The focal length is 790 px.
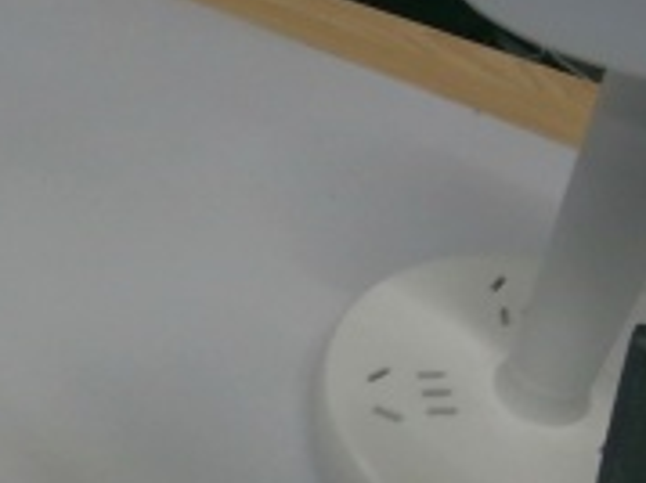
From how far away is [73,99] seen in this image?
38.2cm

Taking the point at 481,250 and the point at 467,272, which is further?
the point at 481,250

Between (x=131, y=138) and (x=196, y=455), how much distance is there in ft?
0.586

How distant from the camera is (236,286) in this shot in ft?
0.953

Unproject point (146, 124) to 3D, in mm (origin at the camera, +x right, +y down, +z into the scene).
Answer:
(-84, -56, 370)

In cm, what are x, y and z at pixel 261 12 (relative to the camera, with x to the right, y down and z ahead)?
(-4.0, -14.3, 50.7)

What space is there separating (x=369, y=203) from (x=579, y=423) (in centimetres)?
14.0

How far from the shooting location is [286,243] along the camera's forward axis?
0.311 m

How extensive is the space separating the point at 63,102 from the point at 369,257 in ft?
0.584

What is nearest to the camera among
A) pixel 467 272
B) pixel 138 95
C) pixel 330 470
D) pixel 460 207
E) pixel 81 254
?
pixel 330 470

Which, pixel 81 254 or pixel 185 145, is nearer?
pixel 81 254

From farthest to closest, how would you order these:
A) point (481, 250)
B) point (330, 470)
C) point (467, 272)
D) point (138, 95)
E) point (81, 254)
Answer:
point (138, 95) → point (481, 250) → point (81, 254) → point (467, 272) → point (330, 470)

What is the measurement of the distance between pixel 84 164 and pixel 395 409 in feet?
0.633

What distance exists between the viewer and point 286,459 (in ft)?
0.770

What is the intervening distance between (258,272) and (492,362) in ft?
0.323

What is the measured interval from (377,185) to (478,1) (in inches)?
8.02

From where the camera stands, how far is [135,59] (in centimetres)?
41.7

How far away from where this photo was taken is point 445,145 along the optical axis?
37.1cm

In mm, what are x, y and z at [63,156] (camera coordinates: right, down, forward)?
(-117, -39, 344)

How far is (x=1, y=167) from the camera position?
33.4 cm

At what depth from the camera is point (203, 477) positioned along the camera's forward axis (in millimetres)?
226

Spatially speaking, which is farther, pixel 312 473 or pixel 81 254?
pixel 81 254

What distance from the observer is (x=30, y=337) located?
0.853ft
